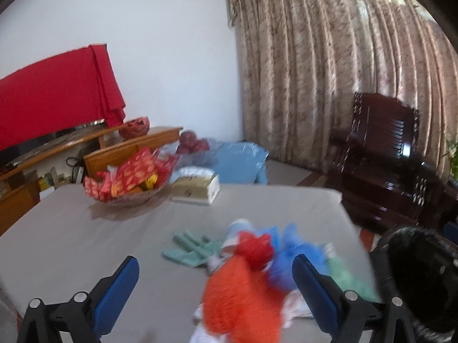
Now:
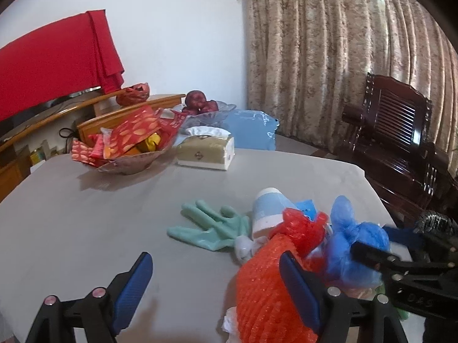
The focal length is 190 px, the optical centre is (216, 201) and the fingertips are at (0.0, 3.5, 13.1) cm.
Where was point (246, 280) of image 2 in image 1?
[212, 284]
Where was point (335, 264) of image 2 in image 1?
[276, 275]
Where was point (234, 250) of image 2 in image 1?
[207, 266]
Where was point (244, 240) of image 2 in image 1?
[215, 258]
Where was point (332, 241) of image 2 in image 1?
[276, 258]
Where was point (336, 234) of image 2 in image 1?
[281, 252]
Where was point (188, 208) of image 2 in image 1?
[177, 236]
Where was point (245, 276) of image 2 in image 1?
[211, 282]
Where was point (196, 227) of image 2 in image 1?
[182, 250]
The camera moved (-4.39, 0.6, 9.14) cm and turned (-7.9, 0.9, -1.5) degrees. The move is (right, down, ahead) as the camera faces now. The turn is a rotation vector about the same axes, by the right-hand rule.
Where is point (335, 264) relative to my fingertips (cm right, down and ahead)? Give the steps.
In image 1: (276, 275)
Lens distortion: too large to triangulate
Depth by eye ≈ 14.2 cm
Right of the camera ≈ 11.0 cm
Down from the camera ≈ 5.7 cm
Offset = (right, down, depth) − fingertips = (11.0, 5.7, 14.2) − (0.0, 3.5, 13.1) = (11.0, 2.2, 1.1) cm
Between the fingers? no
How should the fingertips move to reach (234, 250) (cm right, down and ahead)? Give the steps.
In image 1: (207, 266)
Lens distortion: small
Without the rotation = (207, 266) rotated by (7.9, -0.9, 1.5) degrees = (203, 238)
Parallax in x = 203 − 234 = -31 px
Pixels from centre = 203 − 216 = -13 px
Depth = (focal length × move right − pixels from centre × move ahead) / parallax = (190 × (-4.39) − (-13) × 9.14) / (-31) = (-834.1 − (-118.82)) / (-31) = -715.28 / (-31) = 23.1 cm
Right of the camera = (x − centre x) × depth / focal length = (234 − 216) × 23.1 / 190 = 2.2 cm
Down from the camera = (y − centre y) × depth / focal length = (250 − 201) × 23.1 / 190 = 6.0 cm
Offset = (right, down, depth) − fingertips = (2.2, 6.0, 23.1) − (0.0, 3.5, 13.1) = (2.2, 2.5, 10.0) cm
Between the fingers? no
